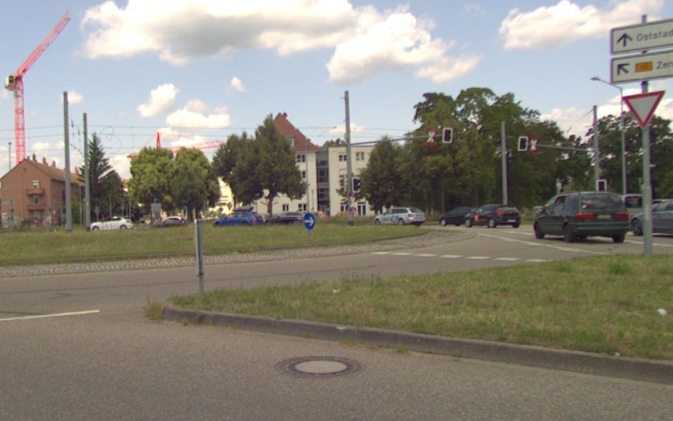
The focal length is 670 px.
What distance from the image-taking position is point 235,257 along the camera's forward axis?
18.1 metres

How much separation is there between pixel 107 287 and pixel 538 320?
8.04 metres

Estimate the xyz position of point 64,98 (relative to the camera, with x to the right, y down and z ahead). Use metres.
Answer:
(-16.45, -6.65, 38.53)

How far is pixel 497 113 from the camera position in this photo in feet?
238

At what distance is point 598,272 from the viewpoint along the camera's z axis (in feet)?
38.5

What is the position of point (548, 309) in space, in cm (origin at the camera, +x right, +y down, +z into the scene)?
(213, 100, 749)

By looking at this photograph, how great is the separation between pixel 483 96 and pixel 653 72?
61599 millimetres

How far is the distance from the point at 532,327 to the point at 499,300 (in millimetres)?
1635

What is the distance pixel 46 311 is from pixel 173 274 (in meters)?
5.09

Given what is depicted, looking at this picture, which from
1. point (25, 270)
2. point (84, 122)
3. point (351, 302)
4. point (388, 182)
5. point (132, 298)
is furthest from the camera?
point (388, 182)

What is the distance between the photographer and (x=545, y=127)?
277 feet

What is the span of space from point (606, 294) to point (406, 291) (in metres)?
2.30

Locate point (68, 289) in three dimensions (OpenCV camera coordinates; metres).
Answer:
(-4.94, 1.44, 11.79)

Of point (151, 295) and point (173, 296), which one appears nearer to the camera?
point (173, 296)

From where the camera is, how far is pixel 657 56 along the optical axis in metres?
15.3

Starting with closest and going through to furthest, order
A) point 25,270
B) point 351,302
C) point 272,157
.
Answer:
point 351,302 → point 25,270 → point 272,157

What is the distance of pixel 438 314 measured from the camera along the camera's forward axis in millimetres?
7374

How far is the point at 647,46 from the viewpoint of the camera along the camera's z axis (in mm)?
15403

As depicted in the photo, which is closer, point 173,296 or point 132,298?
point 173,296

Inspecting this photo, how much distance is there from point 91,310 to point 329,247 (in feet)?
41.3

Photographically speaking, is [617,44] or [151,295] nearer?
[151,295]

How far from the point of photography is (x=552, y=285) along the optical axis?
967cm

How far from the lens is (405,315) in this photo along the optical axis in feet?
24.3
